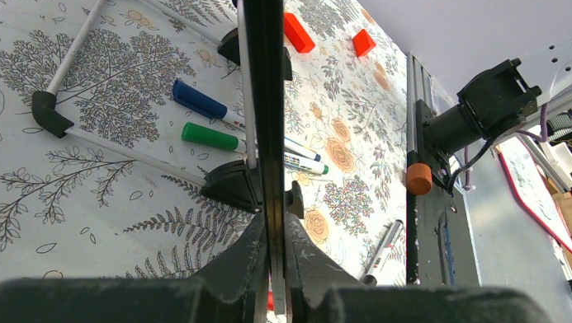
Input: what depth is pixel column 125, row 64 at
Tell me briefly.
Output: Roughly 239 millimeters.
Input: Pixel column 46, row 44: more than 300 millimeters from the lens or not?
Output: no
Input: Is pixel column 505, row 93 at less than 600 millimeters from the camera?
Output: yes
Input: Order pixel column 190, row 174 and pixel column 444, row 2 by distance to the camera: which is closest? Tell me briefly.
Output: Pixel column 190, row 174.
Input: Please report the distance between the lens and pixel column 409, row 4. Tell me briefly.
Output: About 753 millimeters.
